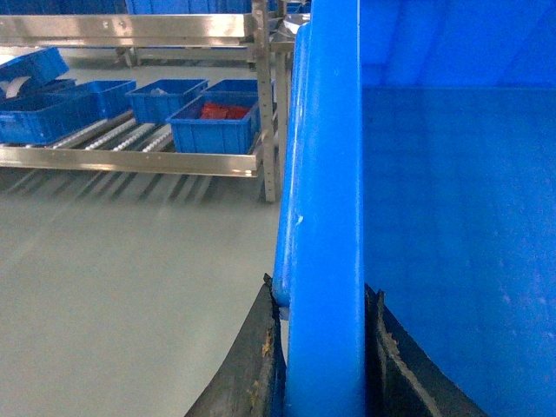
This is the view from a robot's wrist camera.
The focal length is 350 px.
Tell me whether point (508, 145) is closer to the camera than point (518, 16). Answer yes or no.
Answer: no
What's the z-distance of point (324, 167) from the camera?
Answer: 85 millimetres
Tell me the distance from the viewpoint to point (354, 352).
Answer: 71 millimetres
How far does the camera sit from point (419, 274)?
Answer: 235 millimetres
